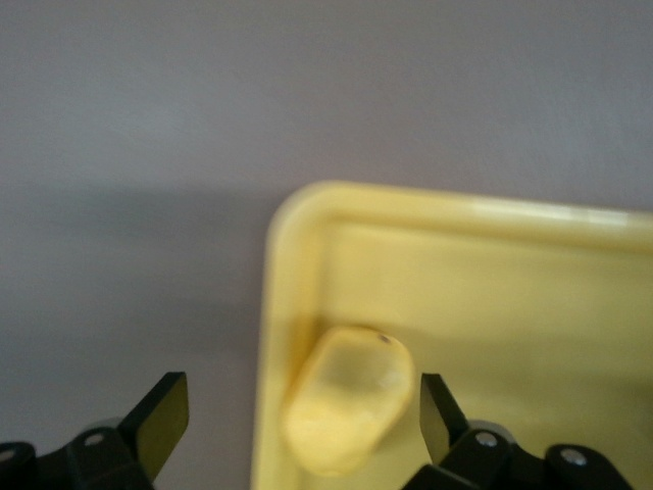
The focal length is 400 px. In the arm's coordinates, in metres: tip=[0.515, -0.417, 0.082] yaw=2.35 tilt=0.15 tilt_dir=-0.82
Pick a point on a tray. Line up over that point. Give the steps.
Tray: pixel (520, 300)
Spot straight below the gripper: (331, 342)
Gap right in the image ≈ 0.112 m
Gap up in the image ≈ 0.023 m
Image right, in the arm's axes = (cos(yaw), sin(yaw)) = (cos(2.35), sin(2.35)) = (-0.703, 0.711)
Image up, in the arm's axes = (-sin(yaw), cos(yaw)) = (-0.711, -0.703)
Move = gap right · image right + gap up · image up = 0.112 · (-0.703, 0.711) + 0.023 · (-0.711, -0.703) = (-0.095, 0.063) m
Goal = tip + move = (0.515, -0.417) + (-0.095, 0.063) = (0.420, -0.354) m
Length of the move = √((-0.095)² + 0.063²) = 0.114 m
Lined up before moving (within 0.02 m)? 0.114 ≥ 0.02, so no
